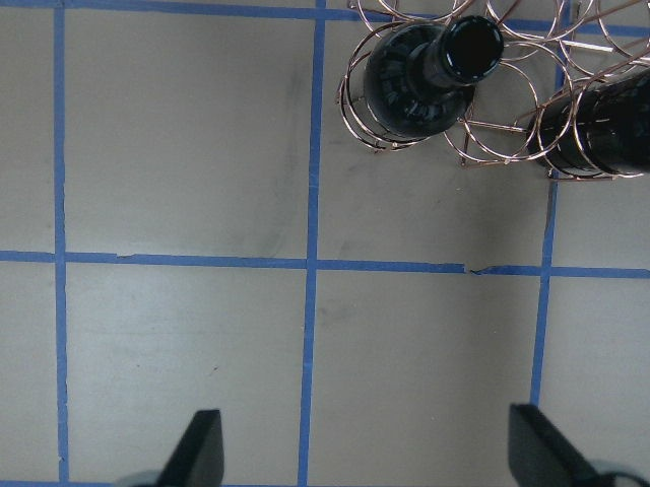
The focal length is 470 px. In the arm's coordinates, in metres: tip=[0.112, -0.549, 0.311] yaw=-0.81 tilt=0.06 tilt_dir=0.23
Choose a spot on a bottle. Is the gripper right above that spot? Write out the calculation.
Bottle: pixel (425, 66)
Spot straight below the gripper: (331, 288)
Error right in the picture ≈ 0.042 m
Error up in the picture ≈ 0.145 m
Picture right, in the arm's axes = (cos(yaw), sin(yaw)) = (cos(-0.81), sin(-0.81)) = (0.689, -0.724)
Picture up, in the arm's axes = (-sin(yaw), cos(yaw)) = (0.724, 0.689)
Move = error right × picture right + error up × picture up = 0.042 × (0.689, -0.724) + 0.145 × (0.724, 0.689) = (0.134, 0.069) m
Target = tip + move = (0.112, -0.549) + (0.134, 0.069) = (0.246, -0.480) m
Length of the move = √(0.134² + 0.069²) = 0.151 m
Lined up (within 0.02 m)? 0.151 ≥ 0.02, so no
